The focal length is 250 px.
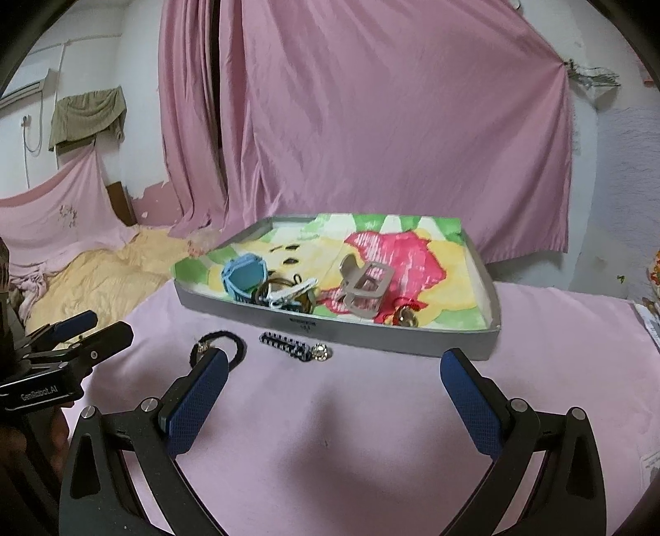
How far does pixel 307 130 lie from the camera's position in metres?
0.895

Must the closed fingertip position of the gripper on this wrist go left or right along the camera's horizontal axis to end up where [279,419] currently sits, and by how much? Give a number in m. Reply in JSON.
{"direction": "left", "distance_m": 0.038}

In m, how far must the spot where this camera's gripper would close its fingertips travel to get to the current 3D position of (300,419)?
0.073

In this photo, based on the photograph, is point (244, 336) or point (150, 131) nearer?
point (244, 336)

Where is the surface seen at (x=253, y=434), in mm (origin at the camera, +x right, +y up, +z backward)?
(-54, -109, -147)

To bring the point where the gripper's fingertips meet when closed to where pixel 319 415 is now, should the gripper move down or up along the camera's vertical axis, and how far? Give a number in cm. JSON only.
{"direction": "down", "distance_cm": 6.1}

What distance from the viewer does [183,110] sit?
1111mm

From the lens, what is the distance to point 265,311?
21.7 cm

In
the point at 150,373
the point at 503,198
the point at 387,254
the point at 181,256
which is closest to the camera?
the point at 150,373

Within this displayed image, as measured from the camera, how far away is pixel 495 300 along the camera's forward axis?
0.652ft

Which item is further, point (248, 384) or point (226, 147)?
point (226, 147)

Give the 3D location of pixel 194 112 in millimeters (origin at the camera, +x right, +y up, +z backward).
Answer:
(-761, 919, -1033)

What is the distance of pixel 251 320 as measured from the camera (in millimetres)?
239

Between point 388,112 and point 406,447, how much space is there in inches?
40.03

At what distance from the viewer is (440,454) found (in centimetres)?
12.4

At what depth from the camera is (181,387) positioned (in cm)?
7.2

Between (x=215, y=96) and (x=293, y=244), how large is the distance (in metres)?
1.318

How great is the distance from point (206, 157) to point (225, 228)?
0.528 m

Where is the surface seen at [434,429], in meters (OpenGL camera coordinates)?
(0.070, -0.103, -0.141)

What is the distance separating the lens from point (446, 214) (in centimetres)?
90.7

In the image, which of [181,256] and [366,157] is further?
[181,256]

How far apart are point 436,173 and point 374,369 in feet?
2.930

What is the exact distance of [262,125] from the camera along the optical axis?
0.901m

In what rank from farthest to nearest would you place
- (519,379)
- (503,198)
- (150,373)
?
1. (503,198)
2. (150,373)
3. (519,379)

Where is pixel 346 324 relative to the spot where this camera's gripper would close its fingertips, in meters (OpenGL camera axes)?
(0.010, 0.000, -0.066)

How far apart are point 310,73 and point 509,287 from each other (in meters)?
1.047

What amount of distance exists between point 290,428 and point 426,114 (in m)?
1.026
